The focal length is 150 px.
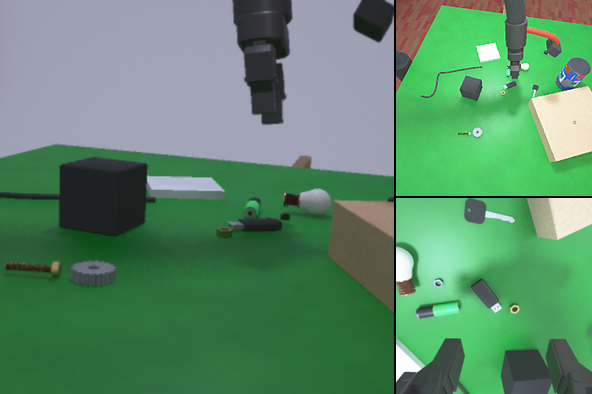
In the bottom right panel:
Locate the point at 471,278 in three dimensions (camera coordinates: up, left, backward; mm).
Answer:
(23, 29, -196)

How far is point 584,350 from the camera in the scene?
28.4 cm

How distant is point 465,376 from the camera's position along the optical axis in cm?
26.5

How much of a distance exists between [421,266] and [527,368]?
0.20 meters

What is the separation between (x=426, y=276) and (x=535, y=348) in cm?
20.5

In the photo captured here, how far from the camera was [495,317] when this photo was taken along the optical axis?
0.23 metres

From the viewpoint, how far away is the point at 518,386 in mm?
205

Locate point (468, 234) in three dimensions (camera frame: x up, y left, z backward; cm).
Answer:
(7.0, 2.9, -17.5)

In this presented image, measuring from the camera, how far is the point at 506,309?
22.2 centimetres

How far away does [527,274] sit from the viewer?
20.4 centimetres

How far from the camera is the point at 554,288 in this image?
0.720ft

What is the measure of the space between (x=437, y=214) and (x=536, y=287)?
0.15 meters

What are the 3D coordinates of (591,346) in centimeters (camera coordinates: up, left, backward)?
(-9.6, -18.8, -28.2)

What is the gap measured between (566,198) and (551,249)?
7.3 centimetres

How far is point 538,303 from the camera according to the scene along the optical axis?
22.6 cm

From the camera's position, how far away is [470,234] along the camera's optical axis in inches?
6.89
